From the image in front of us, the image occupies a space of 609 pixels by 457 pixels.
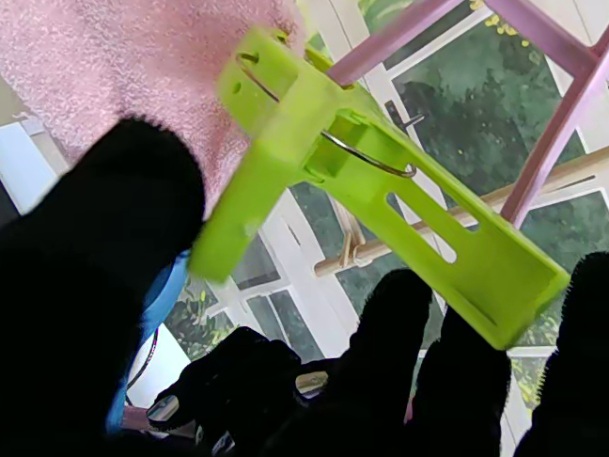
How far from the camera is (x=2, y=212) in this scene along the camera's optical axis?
112.6 centimetres

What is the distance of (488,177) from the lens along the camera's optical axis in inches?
24.16

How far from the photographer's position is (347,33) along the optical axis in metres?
0.710

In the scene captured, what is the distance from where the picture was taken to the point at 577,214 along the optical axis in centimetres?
52.5

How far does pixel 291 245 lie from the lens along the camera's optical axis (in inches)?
37.78

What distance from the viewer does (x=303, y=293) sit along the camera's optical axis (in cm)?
98.1

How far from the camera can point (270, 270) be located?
40.40 inches

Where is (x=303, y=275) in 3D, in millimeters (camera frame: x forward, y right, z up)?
(966, 2, -85)

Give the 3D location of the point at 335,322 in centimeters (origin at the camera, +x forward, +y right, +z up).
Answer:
(94.5, 6.0, -16.7)

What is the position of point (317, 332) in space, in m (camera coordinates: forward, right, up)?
(0.987, 0.029, -0.192)

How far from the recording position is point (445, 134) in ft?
2.071

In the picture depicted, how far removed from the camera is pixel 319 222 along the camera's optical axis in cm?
88.9
